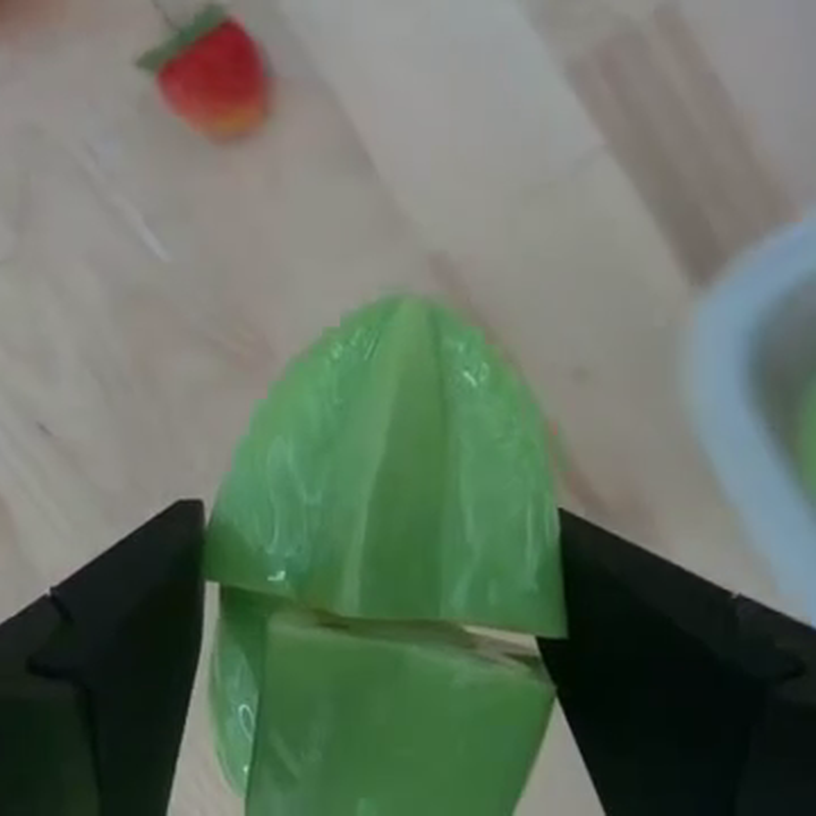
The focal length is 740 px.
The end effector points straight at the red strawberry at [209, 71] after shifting 0.034 m left and 0.073 m up.
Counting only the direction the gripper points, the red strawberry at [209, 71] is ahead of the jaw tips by 0.095 m.
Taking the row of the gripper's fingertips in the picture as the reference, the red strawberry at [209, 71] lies above it.
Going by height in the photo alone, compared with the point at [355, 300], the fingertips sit lower.
